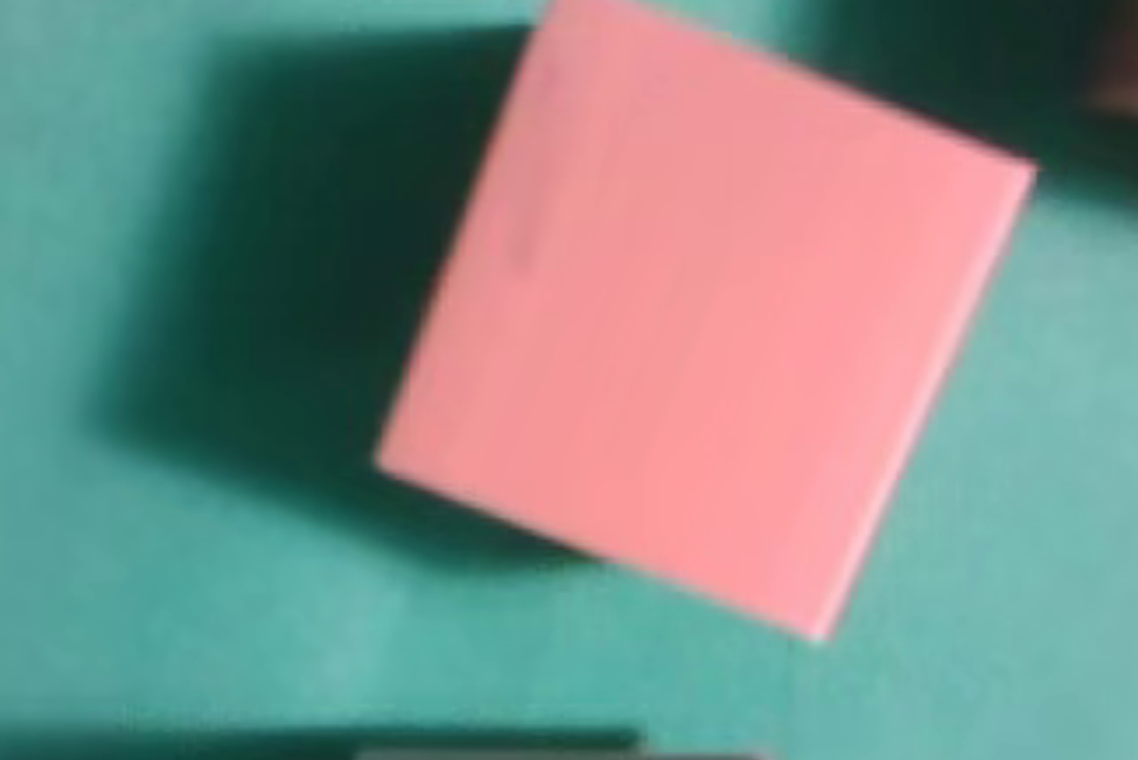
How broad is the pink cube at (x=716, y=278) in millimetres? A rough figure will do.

Approximately 30 mm.

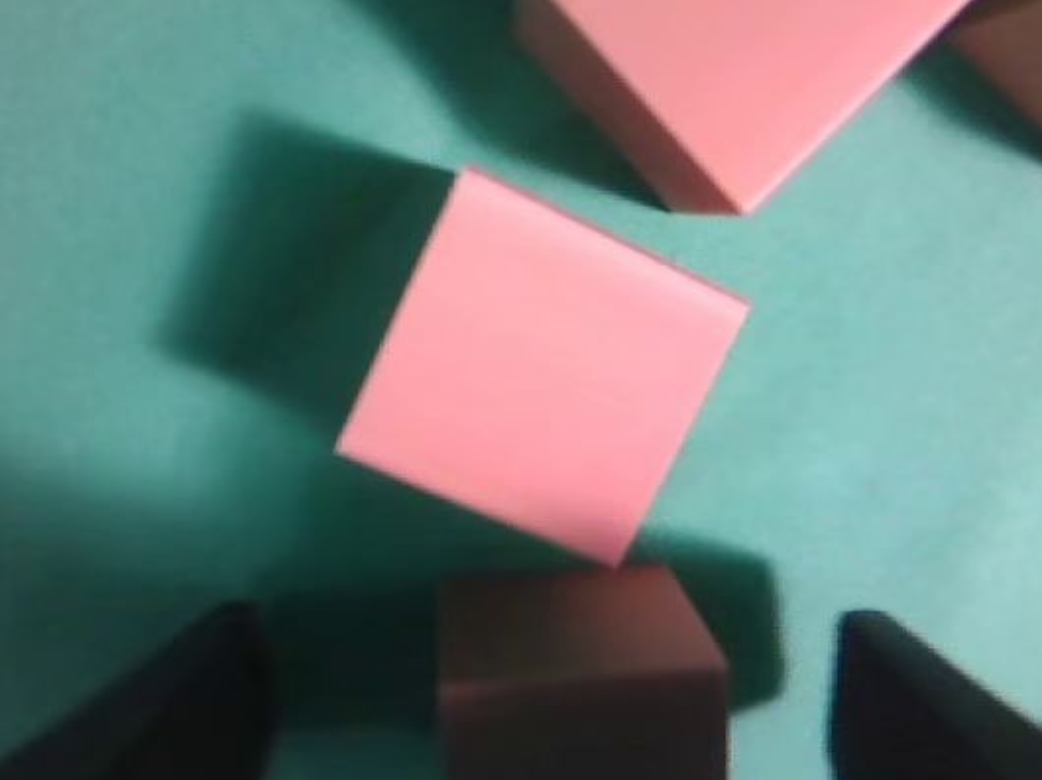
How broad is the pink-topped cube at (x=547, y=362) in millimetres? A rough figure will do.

Approximately 30 mm.

